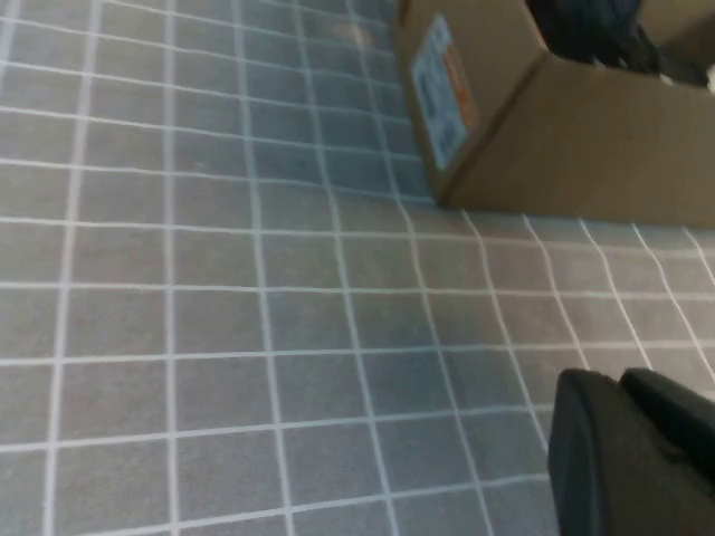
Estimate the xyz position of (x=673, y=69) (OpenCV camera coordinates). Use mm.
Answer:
(276, -185, 591)

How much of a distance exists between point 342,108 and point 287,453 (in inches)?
9.95

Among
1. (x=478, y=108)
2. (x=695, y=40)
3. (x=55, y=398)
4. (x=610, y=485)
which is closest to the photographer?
(x=610, y=485)

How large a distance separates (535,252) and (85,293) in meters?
0.276

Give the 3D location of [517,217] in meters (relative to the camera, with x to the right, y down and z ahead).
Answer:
(0.111, -0.045, 0.460)

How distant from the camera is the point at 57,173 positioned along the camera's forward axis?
1.174 ft

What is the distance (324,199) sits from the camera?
41.1cm

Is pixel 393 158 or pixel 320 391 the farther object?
pixel 393 158

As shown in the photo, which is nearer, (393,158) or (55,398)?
(55,398)

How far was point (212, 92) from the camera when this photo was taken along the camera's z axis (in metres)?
0.433

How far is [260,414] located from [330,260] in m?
0.104

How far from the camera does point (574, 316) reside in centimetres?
42.3

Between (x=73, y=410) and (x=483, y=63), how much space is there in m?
0.280

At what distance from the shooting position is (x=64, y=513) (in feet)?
0.883

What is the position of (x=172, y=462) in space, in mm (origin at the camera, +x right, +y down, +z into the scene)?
(-78, 77, 293)

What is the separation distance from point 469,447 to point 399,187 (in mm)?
176

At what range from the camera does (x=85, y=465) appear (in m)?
0.281

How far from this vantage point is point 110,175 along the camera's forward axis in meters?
0.368

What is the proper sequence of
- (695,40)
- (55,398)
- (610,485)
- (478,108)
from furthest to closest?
(695,40), (478,108), (55,398), (610,485)

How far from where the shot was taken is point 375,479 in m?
0.319

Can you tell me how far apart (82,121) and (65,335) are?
13.9 cm

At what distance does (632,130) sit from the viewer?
0.397 m
